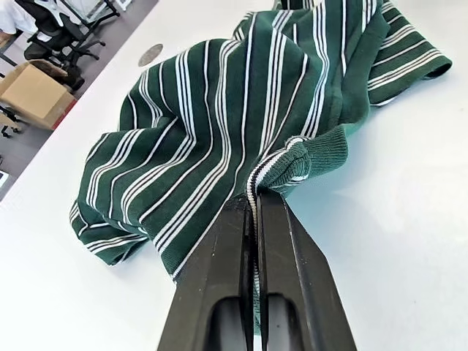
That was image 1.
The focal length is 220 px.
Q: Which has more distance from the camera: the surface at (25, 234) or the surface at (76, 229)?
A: the surface at (25, 234)
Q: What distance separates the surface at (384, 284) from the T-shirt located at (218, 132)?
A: 168 millimetres
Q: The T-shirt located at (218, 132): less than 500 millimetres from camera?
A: yes
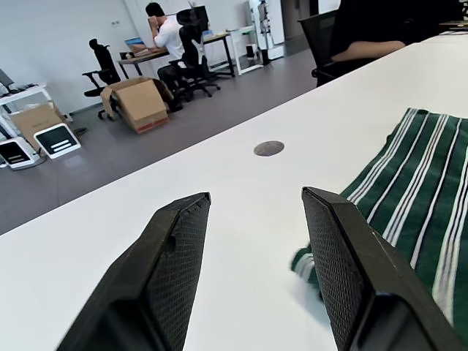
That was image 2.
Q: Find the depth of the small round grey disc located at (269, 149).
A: 412 millimetres
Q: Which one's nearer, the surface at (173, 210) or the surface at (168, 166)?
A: the surface at (173, 210)
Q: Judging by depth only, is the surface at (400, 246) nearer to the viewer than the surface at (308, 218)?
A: no
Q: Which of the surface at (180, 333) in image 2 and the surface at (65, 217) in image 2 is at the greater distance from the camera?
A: the surface at (65, 217) in image 2
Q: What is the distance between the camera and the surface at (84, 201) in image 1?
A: 205 millimetres
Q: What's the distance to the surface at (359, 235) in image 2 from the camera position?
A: 61 millimetres
